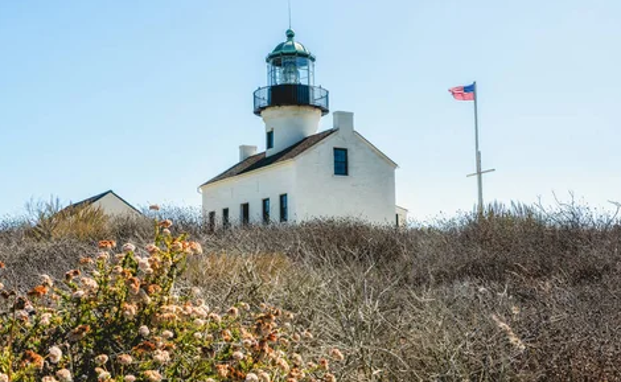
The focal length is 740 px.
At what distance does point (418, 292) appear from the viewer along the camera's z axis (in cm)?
823

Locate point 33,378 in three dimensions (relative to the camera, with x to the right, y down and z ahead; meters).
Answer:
(-1.09, 0.74, 2.86)

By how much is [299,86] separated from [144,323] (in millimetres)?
26652

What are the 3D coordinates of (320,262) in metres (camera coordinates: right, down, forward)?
(0.14, 1.01, 10.48)

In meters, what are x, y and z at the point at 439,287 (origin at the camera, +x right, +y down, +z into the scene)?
(1.55, 1.16, 8.93)

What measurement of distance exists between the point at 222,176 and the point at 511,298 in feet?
84.7

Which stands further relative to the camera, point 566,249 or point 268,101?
point 268,101

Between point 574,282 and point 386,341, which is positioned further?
point 574,282

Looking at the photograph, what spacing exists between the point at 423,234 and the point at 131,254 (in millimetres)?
12113

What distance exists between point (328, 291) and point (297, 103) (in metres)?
23.8

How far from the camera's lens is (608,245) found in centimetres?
1116

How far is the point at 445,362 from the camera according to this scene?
451cm

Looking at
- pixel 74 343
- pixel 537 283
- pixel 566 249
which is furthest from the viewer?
pixel 566 249

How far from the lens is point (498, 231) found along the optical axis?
45.8 feet

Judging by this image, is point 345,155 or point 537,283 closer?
point 537,283

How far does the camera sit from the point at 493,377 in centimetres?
466

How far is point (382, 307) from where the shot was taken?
21.5 ft

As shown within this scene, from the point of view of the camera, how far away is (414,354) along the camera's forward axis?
4920 millimetres

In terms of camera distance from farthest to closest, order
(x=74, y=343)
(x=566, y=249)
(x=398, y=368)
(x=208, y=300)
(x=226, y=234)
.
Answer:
(x=226, y=234)
(x=566, y=249)
(x=208, y=300)
(x=398, y=368)
(x=74, y=343)

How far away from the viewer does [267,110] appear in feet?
98.7

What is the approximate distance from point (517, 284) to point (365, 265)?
287cm

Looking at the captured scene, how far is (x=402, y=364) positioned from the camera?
188 inches

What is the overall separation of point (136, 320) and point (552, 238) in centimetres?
1022
